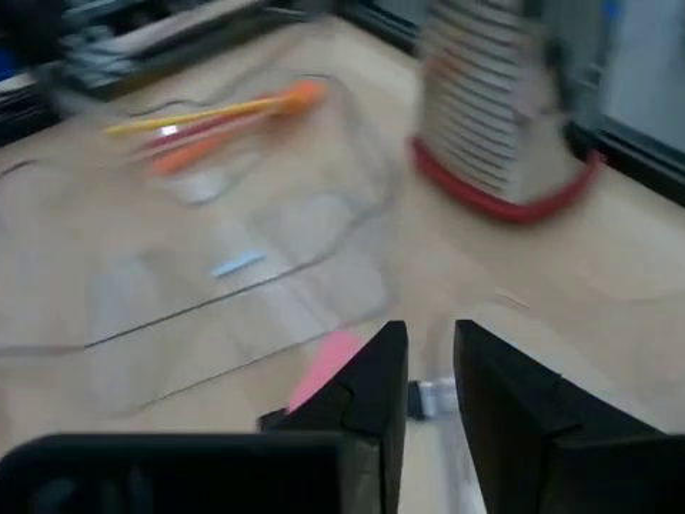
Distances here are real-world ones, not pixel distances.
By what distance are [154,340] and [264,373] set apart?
9.5cm

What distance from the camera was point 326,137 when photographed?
48.5 cm

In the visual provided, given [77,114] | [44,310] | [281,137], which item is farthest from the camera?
[77,114]

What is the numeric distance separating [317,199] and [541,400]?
372 mm

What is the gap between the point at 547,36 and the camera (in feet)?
0.867

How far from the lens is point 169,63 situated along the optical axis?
62.3 centimetres

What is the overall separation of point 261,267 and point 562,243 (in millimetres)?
239

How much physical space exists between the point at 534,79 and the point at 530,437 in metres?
0.276

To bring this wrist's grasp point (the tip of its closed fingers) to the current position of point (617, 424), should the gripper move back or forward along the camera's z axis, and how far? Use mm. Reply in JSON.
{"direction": "back", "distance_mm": 51}

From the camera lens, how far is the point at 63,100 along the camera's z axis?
582 millimetres

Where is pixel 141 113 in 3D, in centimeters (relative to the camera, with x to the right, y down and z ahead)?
(-24.1, -17.4, 57.8)

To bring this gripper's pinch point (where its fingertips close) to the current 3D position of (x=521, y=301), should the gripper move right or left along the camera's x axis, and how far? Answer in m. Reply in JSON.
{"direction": "right", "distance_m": 0.107}

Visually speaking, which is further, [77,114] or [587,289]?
[77,114]

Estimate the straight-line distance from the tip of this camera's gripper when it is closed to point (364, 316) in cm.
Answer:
22.7

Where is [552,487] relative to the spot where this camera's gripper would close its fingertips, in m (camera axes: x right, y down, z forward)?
(0.006, 0.010, -0.053)

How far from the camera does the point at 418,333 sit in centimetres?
31.5

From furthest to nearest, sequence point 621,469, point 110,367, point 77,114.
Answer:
point 77,114, point 110,367, point 621,469

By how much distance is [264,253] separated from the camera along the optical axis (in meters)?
0.392

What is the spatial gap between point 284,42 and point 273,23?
4.5 centimetres

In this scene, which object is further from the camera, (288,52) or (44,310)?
(288,52)

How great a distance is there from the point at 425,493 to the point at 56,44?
1.959 feet

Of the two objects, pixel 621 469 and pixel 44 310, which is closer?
pixel 621 469

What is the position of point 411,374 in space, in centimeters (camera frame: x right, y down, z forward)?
(4.6, 7.7, 29.7)

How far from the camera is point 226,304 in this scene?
364mm

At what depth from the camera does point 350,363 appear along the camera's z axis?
3.17 inches

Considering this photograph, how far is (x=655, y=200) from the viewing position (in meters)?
0.351

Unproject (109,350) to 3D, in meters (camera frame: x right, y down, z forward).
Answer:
(-0.172, 0.069, 0.355)
